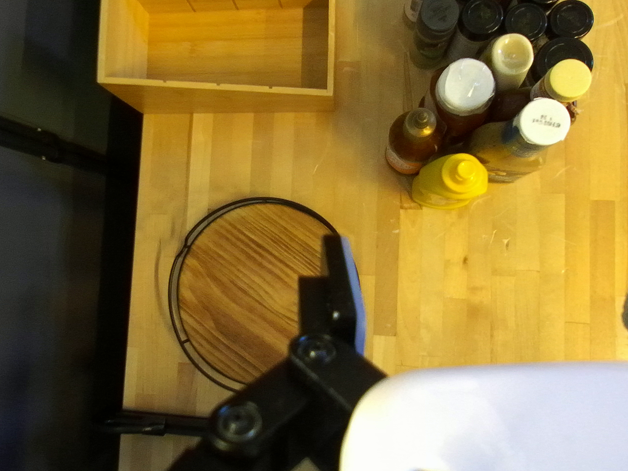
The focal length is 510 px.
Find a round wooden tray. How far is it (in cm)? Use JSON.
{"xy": [252, 248], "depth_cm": 65.4}
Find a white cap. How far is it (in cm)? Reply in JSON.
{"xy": [464, 90], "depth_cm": 51.1}
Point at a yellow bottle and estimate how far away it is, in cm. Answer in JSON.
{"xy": [450, 180], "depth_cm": 51.7}
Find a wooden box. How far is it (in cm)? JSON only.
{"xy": [216, 41], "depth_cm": 70.1}
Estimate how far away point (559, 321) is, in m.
0.617
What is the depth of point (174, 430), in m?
0.652
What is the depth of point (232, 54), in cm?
69.6
